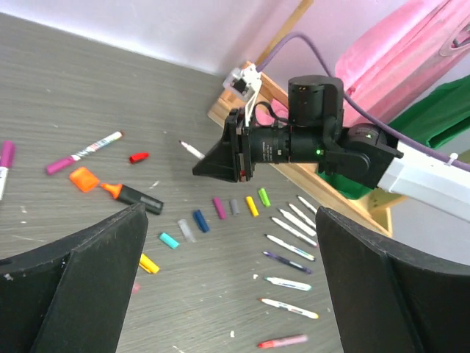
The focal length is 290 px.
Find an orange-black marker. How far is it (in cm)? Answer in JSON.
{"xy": [125, 194], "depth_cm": 43.9}
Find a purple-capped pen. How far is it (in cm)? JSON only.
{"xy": [9, 147], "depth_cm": 38.6}
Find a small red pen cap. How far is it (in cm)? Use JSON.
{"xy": [137, 157], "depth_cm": 48.7}
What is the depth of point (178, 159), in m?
0.549
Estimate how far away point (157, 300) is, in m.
0.405
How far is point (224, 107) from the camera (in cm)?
62.8
